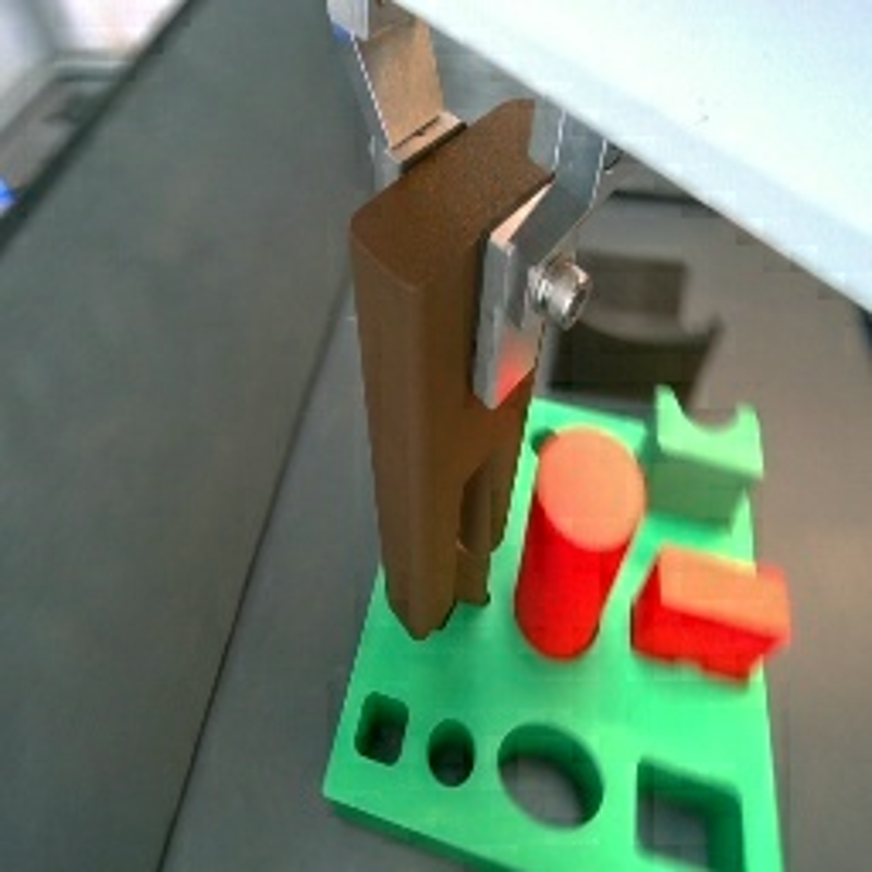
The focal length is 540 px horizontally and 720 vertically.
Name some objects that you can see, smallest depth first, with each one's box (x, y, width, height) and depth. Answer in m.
red cylinder: [514, 429, 130, 232]; 0.239 m
red rectangular block: [634, 548, 156, 133]; 0.263 m
green board with holes: [324, 402, 459, 470]; 0.281 m
green notched block: [644, 388, 119, 137]; 0.317 m

